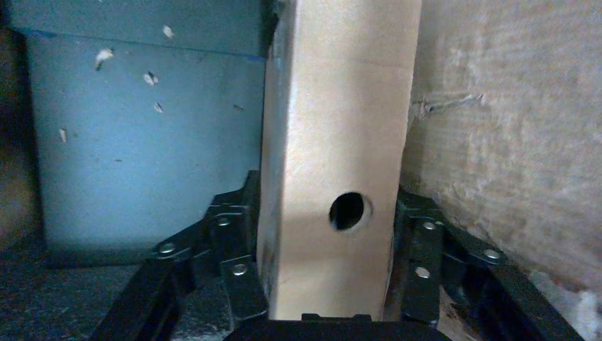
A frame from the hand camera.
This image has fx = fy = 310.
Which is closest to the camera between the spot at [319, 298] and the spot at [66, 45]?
The spot at [319, 298].
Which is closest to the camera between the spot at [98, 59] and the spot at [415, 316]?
The spot at [415, 316].
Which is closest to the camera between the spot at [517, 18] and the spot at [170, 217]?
The spot at [517, 18].
